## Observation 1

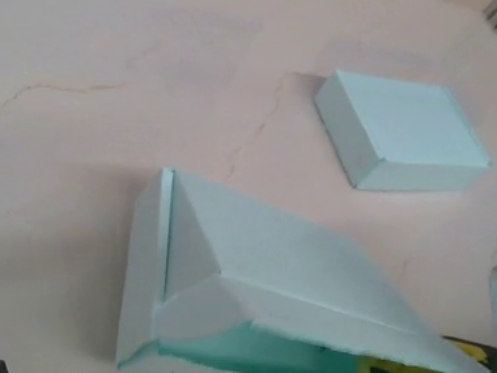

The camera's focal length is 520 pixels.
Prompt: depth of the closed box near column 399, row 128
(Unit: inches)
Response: 18.0

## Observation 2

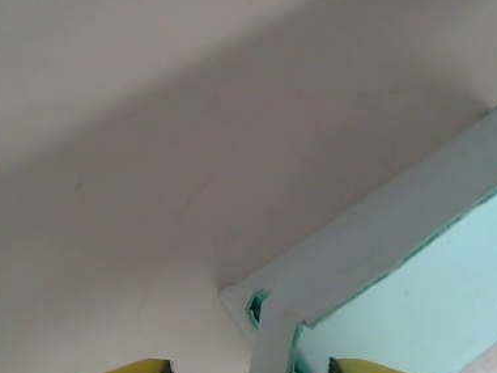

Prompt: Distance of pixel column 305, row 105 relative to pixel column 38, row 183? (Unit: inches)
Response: 4.8

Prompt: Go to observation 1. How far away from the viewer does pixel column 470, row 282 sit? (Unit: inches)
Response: 17.7

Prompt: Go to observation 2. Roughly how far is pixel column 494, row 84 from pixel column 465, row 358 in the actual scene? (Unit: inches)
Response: 6.7

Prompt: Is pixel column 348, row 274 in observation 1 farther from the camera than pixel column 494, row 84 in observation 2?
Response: yes

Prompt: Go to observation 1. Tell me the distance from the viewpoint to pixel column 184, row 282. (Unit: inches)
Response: 9.3

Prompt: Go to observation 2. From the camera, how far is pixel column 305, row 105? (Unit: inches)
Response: 9.3

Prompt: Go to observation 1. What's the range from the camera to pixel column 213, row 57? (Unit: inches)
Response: 18.3

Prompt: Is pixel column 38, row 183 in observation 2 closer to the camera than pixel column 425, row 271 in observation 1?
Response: yes

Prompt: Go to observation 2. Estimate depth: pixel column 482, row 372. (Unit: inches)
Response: 8.7

